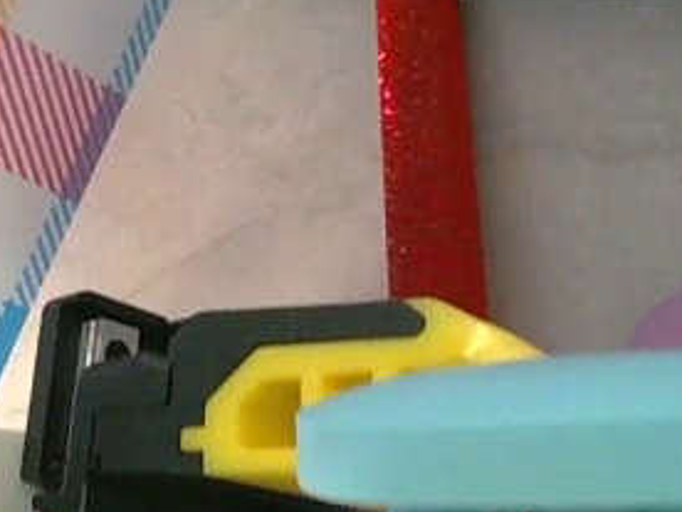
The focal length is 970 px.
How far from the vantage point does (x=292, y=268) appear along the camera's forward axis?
0.493 metres

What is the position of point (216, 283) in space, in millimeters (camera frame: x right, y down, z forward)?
(-68, 15, 528)

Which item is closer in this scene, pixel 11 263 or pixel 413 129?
pixel 413 129

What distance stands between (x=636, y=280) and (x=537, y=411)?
293mm

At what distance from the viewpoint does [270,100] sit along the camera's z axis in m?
0.555

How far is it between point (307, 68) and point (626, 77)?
0.196m

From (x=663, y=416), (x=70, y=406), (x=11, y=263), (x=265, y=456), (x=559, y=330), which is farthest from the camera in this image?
(x=11, y=263)

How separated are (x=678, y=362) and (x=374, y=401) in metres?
0.030

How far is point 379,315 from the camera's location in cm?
13.8

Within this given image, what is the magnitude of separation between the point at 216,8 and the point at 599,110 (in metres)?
0.305

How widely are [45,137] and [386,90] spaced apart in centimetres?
34.8

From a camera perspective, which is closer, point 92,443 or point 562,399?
point 562,399

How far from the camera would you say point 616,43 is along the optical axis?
0.412 metres

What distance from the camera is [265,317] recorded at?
0.475 feet

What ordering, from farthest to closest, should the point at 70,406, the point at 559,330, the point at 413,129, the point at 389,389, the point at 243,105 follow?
the point at 243,105 → the point at 413,129 → the point at 559,330 → the point at 70,406 → the point at 389,389

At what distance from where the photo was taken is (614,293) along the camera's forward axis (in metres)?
0.369

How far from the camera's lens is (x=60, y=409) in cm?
16.4

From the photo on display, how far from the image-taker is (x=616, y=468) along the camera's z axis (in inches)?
3.26

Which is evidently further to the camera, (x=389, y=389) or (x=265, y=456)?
(x=265, y=456)

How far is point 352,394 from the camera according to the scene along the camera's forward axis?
0.105 meters

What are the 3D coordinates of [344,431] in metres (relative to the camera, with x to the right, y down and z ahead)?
(0.000, 0.018, 0.097)

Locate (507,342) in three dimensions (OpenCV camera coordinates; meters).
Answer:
(0.022, 0.012, 0.131)
